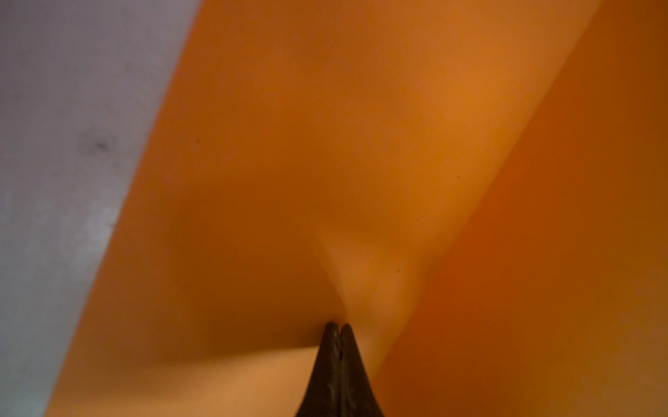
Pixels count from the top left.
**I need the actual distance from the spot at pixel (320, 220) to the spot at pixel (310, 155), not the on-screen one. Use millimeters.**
20 mm.

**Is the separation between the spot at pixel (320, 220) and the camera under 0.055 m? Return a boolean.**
False

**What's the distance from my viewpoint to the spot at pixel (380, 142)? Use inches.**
2.8 in.

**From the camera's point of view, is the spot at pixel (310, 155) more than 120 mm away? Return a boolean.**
False

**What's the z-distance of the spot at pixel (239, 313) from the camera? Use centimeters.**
7.6 cm.

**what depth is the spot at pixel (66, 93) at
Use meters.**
0.045 m.

